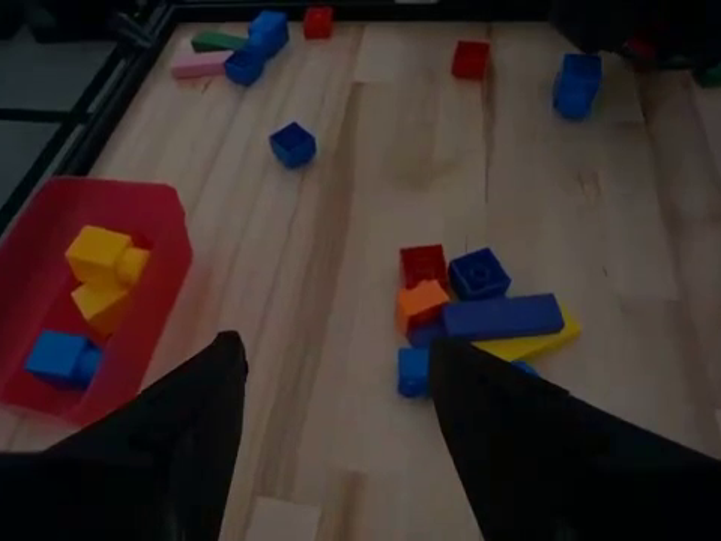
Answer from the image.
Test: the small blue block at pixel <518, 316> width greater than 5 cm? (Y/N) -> N
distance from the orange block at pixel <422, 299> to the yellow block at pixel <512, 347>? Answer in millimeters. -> Somewhere around 67 mm.
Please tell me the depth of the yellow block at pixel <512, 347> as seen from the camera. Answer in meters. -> Maybe 0.327 m.
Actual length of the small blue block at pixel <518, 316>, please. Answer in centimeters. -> About 7.7 cm.
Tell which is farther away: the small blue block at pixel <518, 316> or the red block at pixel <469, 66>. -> Farther: the red block
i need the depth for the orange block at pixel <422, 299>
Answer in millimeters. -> Approximately 337 mm.
